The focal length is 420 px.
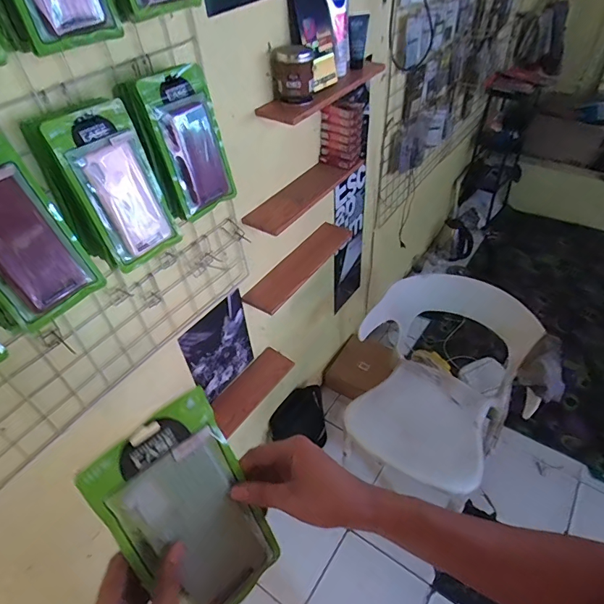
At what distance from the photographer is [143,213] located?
0.61 meters

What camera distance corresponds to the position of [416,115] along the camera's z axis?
1.45 meters

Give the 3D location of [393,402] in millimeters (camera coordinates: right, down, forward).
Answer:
(278, 304, 1287)

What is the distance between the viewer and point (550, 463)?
151.9 cm

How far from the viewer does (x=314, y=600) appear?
1.23m

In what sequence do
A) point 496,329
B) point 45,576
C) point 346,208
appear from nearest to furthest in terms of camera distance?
point 45,576 → point 496,329 → point 346,208

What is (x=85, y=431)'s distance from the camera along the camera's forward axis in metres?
0.81

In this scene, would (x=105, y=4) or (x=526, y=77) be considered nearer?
(x=105, y=4)

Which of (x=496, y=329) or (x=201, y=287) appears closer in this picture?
(x=201, y=287)

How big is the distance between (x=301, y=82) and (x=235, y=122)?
0.15 meters

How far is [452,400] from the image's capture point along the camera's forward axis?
1328mm

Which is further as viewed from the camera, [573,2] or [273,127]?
[573,2]

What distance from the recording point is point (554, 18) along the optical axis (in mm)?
1904

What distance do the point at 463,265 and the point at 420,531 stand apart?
2.21m

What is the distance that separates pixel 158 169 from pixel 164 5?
0.21 meters

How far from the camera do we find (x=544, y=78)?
2.05m

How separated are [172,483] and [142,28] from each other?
0.62 metres

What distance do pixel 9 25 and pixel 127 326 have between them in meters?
0.49

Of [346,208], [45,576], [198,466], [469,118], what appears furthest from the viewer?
[469,118]

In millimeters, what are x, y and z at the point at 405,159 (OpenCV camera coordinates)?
(373, -515, 1534)

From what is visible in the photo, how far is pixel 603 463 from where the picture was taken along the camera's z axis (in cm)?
152.3

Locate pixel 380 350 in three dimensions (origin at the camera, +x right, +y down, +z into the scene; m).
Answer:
(0.322, 0.197, 1.737)

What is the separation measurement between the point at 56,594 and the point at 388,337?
1.45m
